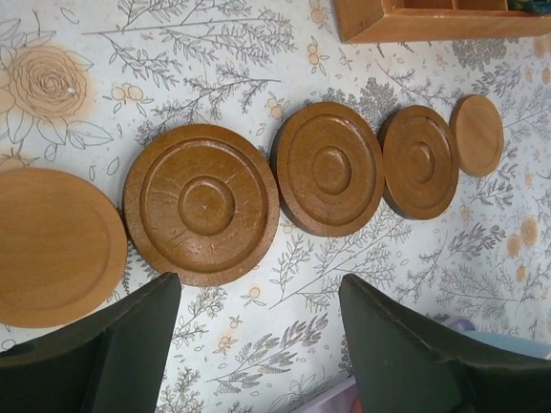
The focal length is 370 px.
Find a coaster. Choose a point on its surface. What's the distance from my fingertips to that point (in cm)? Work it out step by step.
Where the fingertips would meet: at (258, 280), depth ≈ 14.9 cm
Coaster: at (43, 242), depth ≈ 20.7 cm
Forward = object depth − fingertip depth = 20.7 − 14.9 = 5.8 cm
Right of the fingertips ≈ -12.2 cm
Down from the fingertips ≈ -1.4 cm
Straight-line distance = √(forward² + right² + down²) = √(5.8² + (-12.2)² + (-1.4)²) = 13.6 cm
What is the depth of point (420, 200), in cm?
35.3
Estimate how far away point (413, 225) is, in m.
0.363
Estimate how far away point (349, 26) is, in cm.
30.5
